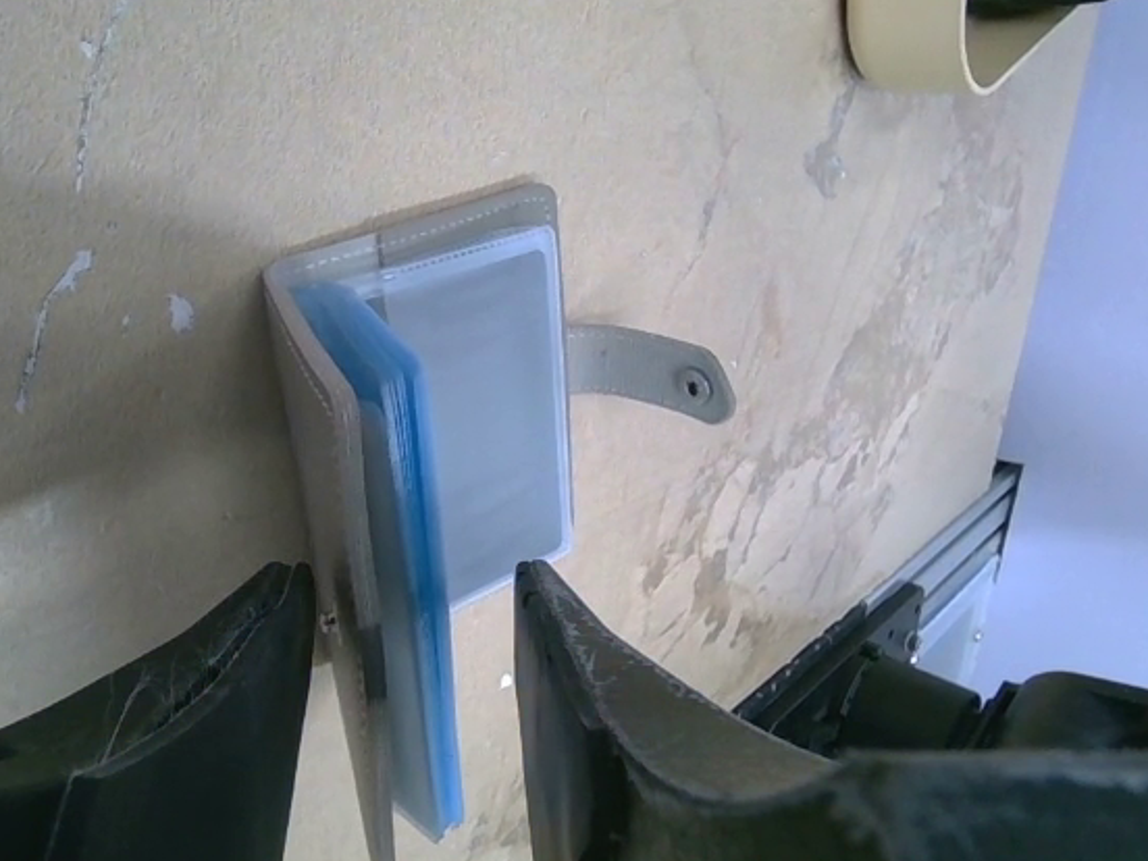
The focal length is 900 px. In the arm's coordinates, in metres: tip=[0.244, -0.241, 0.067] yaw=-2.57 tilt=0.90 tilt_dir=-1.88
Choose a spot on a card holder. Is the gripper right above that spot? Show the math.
Card holder: at (454, 275)
Going straight down, the gripper lands at: (412, 581)
Error right in the picture: about 0.054 m
Error up in the picture: about 0.041 m
Picture right, in the arm's axes = (cos(yaw), sin(yaw)) = (cos(-2.57), sin(-2.57)) = (-0.841, -0.541)
Picture up, in the arm's axes = (-sin(yaw), cos(yaw)) = (0.541, -0.841)
Move = error right * picture right + error up * picture up = 0.054 * (-0.841, -0.541) + 0.041 * (0.541, -0.841) = (-0.023, -0.064) m
Goal = tip + move = (0.244, -0.241) + (-0.023, -0.064) = (0.221, -0.305) m
Distance to move = sqrt((-0.023)^2 + (-0.064)^2) = 0.068 m
Lined up (within 0.02 m)? 0.068 >= 0.02, so no
